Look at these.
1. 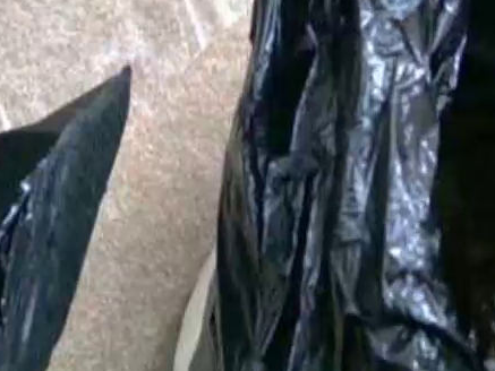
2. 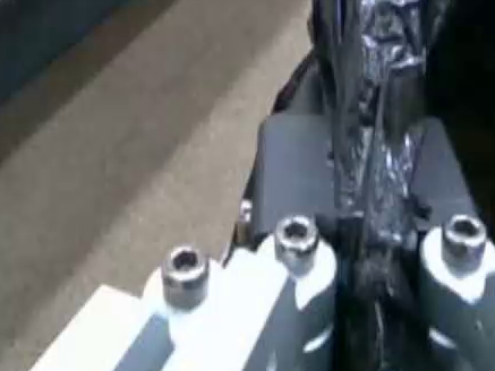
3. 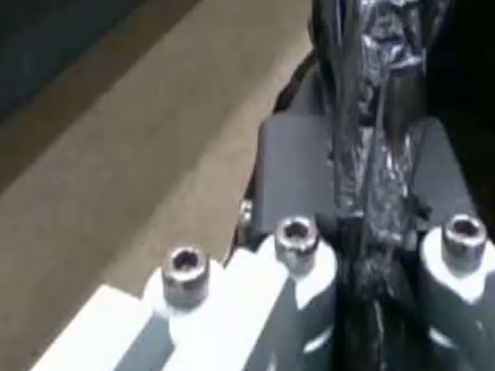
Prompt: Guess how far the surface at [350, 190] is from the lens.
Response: 10.1 cm.

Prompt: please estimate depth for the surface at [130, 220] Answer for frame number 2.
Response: 65.4 cm.

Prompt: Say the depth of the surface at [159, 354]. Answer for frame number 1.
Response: 32.9 cm.

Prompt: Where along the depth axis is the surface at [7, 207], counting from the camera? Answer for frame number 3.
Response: 63.1 cm.

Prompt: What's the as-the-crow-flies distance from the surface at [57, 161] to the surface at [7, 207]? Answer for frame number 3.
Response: 7.0 cm.

